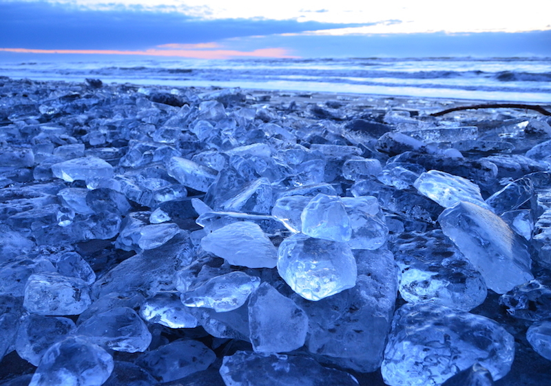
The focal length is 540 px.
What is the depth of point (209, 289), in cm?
127.7
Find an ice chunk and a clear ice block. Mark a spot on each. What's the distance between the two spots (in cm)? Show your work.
Ice chunk: at (356, 316), depth ≈ 126.7 cm
Clear ice block: at (488, 245), depth ≈ 138.8 cm
Offset in the image plane ≈ 39.0 cm
Depth offset = 138.8 - 126.7 = 12.1 cm
Distance = sqrt(offset in the image plane^2 + depth offset^2) = sqrt(39.0^2 + 12.1^2) = 40.8 cm
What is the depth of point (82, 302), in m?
1.379
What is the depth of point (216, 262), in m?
1.446
